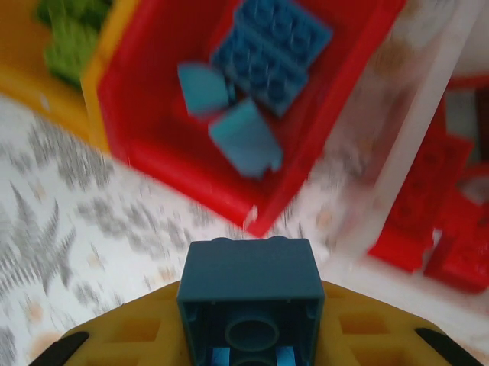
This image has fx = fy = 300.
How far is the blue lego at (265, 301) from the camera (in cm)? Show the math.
Real size ≈ 3.2 cm
Opposite edges: (177, 301), (324, 301)
Size in the image = 324 - 177 = 147 px
Depth = focal length * real size / size in the image = 300 * 3.2 / 147 = 6.5 cm
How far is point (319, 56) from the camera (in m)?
0.21
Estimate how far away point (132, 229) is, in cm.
24.0
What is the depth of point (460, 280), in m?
0.20
